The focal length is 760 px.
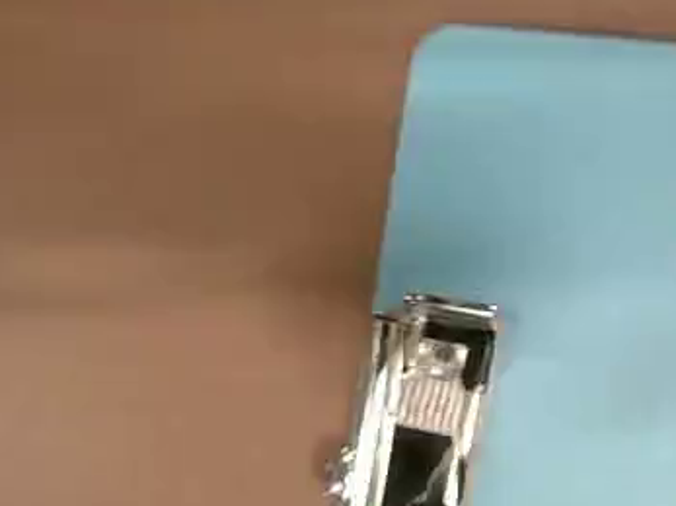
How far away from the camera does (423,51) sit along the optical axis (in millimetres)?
185

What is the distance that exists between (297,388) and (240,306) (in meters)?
0.03

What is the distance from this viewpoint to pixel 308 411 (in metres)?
0.20

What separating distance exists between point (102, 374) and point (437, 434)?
0.10 m

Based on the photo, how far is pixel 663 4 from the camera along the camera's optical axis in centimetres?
17.5

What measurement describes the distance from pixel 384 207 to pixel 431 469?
0.07m

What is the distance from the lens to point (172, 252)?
202 mm

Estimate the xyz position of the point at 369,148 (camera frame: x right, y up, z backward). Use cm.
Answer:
(0.7, 2.6, -19.0)

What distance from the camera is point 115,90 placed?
0.20 m

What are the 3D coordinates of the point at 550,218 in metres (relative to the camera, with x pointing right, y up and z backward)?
(0.050, 0.008, -0.187)

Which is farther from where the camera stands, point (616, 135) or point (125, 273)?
point (125, 273)

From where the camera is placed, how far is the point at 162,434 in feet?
0.69

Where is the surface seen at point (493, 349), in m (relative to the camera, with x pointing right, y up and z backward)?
(0.038, -0.024, -0.192)

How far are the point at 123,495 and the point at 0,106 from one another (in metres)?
0.12

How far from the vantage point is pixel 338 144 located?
0.19 m

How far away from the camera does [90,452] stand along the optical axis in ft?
0.71

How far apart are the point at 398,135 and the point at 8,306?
123 mm

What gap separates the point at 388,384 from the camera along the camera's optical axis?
0.642 feet

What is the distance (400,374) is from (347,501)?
0.04 metres

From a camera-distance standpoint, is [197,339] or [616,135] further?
[197,339]
